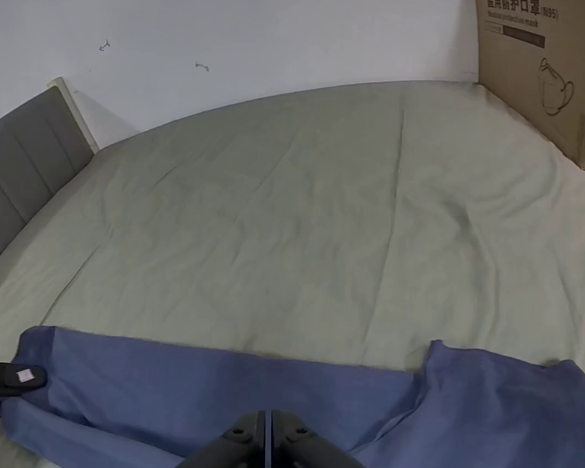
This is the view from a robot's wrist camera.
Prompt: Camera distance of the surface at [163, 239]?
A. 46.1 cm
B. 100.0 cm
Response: A. 46.1 cm

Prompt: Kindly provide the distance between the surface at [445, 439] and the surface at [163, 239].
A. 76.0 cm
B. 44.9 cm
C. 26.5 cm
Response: B. 44.9 cm

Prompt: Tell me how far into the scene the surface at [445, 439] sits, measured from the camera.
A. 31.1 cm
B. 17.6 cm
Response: B. 17.6 cm

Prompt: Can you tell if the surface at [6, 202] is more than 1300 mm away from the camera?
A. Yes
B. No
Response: B. No

